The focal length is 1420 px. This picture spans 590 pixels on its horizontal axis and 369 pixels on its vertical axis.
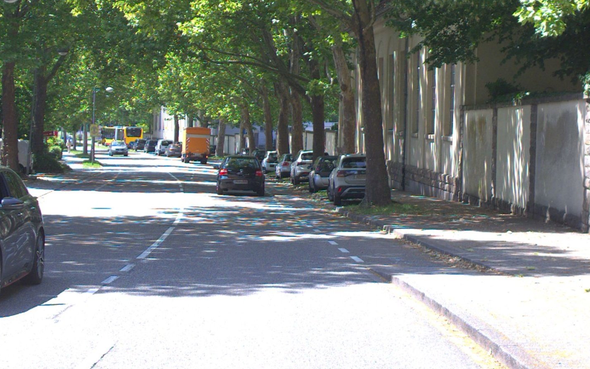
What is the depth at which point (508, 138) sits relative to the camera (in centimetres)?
3755

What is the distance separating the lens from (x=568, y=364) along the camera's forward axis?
397 inches

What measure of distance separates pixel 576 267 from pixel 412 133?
38846mm

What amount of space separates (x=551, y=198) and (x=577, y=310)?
60.0 feet

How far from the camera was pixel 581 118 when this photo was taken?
28773 millimetres

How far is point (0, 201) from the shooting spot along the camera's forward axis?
15.7m

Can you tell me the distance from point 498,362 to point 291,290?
583 centimetres

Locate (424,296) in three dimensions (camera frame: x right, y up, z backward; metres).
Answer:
(1.40, -1.20, -15.44)

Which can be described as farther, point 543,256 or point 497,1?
point 497,1

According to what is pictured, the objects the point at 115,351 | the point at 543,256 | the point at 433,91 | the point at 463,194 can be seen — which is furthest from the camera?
the point at 433,91

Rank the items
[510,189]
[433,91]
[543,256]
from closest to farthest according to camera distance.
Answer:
[543,256] < [510,189] < [433,91]

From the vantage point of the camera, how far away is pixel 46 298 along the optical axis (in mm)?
15205

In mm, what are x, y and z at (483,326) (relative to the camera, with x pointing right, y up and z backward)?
(1626, -1217, -12322)

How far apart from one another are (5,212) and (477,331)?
5.14 m

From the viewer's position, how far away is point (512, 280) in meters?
17.3

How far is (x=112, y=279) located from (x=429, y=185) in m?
35.5

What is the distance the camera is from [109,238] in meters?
25.3

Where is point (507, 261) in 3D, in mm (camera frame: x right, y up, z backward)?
(2958, -1057, -19934)

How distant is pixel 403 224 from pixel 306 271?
11629mm

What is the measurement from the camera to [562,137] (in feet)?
100

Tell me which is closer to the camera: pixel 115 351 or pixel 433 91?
pixel 115 351

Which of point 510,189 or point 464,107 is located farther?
point 464,107

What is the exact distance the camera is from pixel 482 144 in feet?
138
